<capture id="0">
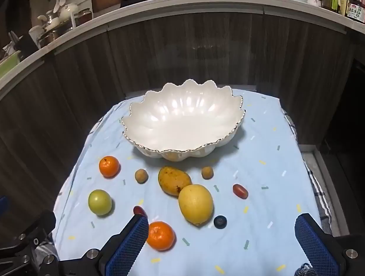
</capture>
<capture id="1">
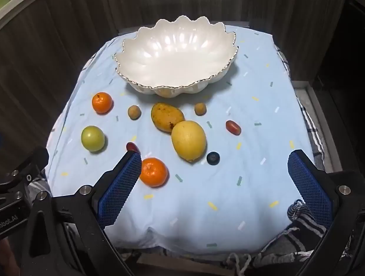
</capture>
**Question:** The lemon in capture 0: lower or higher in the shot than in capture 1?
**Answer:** lower

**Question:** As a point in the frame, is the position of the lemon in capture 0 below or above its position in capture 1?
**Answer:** below

